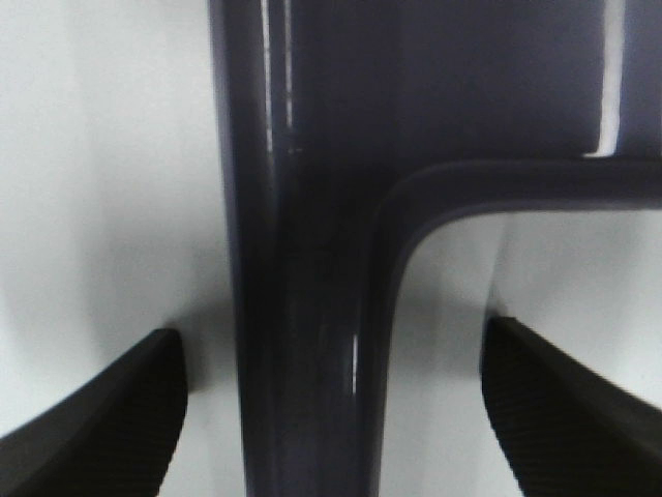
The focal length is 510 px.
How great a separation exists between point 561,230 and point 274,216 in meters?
0.062

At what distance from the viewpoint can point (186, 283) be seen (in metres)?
0.115

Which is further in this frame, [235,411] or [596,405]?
[235,411]

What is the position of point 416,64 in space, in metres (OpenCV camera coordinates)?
(0.016, -0.030, 0.096)

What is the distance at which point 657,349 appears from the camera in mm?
125

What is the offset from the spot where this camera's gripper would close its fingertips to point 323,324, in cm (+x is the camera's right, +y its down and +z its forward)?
(-0.1, -0.9, -0.4)

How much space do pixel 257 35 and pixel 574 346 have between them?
102mm

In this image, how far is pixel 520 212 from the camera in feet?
0.363

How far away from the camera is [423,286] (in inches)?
4.62

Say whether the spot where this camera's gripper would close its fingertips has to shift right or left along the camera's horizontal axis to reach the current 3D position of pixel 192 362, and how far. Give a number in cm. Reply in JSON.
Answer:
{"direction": "left", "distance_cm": 3.3}

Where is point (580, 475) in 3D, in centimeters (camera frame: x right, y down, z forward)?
(3.9, 3.8, 7.9)

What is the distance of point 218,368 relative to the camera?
4.91 inches

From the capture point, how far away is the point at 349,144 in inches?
4.03

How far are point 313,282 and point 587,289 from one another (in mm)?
63

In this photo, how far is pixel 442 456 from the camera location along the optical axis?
13.7cm

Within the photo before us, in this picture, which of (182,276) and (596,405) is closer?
(596,405)

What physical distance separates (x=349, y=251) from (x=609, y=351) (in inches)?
2.76

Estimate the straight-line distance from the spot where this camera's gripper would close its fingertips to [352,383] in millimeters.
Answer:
9

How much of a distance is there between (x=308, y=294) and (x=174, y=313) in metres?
0.032

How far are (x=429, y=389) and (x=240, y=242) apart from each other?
6.1 centimetres

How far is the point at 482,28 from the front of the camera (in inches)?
3.70

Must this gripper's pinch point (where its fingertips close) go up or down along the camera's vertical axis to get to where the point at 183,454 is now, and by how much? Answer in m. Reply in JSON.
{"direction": "down", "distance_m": 0.028}

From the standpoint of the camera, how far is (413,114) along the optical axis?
101 mm

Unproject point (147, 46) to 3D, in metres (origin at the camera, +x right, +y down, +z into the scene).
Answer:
(-0.034, -0.033, 0.096)

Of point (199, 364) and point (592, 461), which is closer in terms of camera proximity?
point (592, 461)
